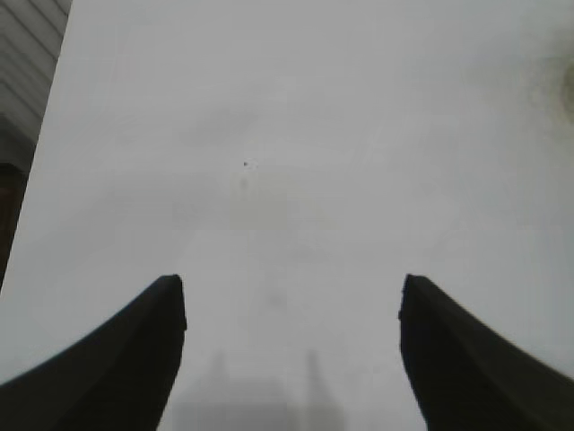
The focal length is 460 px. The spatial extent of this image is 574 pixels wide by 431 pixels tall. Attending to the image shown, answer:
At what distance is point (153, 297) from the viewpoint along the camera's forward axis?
0.342 ft

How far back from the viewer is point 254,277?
13.77 inches

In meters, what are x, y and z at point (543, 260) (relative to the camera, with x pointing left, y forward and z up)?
(-0.183, 0.341, -0.042)

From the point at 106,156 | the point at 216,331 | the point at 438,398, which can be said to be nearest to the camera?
the point at 438,398

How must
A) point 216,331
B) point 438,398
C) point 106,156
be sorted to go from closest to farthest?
point 438,398 → point 216,331 → point 106,156

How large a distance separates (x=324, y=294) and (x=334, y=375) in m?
0.056

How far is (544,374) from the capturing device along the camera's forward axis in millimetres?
77

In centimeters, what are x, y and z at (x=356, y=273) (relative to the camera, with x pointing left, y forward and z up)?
(-4.8, 34.6, -5.2)

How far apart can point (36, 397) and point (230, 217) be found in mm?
302

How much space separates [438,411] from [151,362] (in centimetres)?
6.1

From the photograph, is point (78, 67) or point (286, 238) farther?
point (78, 67)

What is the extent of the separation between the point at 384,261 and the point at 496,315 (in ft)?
0.278

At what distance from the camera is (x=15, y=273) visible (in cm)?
36.2

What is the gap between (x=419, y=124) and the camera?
395 mm

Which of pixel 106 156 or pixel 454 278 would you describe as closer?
pixel 454 278

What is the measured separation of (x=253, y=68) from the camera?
1.408ft

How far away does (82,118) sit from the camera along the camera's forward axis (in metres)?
0.418

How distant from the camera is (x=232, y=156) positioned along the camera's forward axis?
0.393 meters

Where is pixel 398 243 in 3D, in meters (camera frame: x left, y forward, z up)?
(-0.081, 0.353, -0.031)

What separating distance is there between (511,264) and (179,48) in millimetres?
346

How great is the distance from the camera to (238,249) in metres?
0.359

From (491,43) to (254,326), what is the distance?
0.327 meters

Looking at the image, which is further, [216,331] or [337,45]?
[337,45]
